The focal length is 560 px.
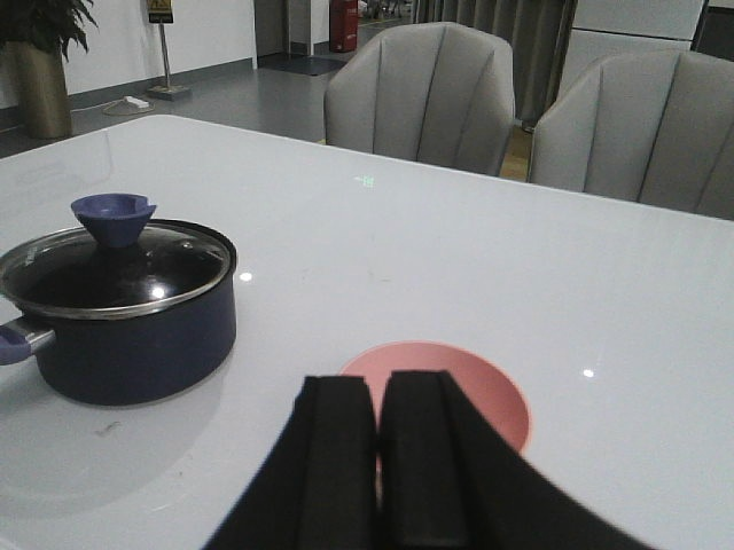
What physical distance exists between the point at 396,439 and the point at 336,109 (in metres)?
1.34

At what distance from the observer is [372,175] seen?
909 millimetres

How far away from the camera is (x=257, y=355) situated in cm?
50.5

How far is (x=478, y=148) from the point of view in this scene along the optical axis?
1.29 metres

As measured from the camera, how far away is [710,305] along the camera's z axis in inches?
23.98

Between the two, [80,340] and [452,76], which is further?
[452,76]

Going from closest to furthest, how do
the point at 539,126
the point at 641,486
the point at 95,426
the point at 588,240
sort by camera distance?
the point at 641,486
the point at 95,426
the point at 588,240
the point at 539,126

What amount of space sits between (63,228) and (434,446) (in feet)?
2.42

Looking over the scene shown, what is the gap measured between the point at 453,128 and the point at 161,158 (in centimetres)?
70.0

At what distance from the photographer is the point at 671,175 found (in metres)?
1.17

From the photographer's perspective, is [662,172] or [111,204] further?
[662,172]

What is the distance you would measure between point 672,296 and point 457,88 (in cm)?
84.4

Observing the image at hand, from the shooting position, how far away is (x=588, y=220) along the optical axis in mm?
787

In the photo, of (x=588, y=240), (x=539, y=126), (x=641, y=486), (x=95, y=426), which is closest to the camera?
(x=641, y=486)

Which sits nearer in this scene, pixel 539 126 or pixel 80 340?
pixel 80 340

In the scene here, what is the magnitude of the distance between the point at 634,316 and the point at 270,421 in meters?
0.39

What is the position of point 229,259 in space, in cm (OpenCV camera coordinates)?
(-11.2, -0.2, 47.4)

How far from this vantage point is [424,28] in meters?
1.36

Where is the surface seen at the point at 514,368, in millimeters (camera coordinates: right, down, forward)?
(134, 95, 504)

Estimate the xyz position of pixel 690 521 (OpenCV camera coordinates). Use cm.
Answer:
(21.5, 17.1, 37.4)

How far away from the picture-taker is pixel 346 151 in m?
1.01

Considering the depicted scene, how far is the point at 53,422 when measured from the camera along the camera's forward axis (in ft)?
1.41

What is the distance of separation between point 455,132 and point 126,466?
1.12 m
